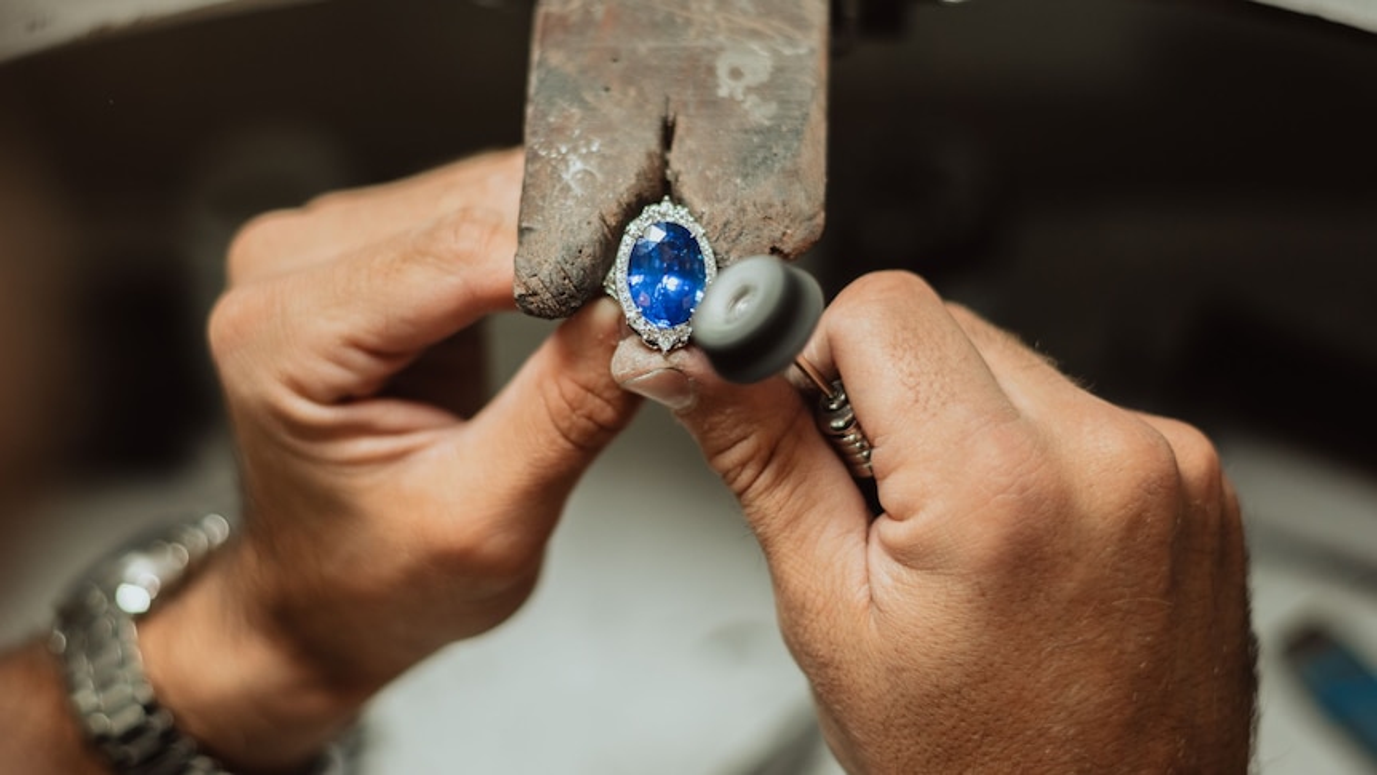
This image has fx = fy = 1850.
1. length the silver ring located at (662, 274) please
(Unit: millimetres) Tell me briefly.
Somewhere around 26 mm.
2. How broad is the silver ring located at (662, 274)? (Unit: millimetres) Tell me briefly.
Best guess: 18 mm.
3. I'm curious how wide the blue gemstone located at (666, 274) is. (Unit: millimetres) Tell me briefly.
Looks like 14 mm.
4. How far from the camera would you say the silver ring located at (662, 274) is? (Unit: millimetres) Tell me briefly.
Roughly 314 mm from the viewpoint.
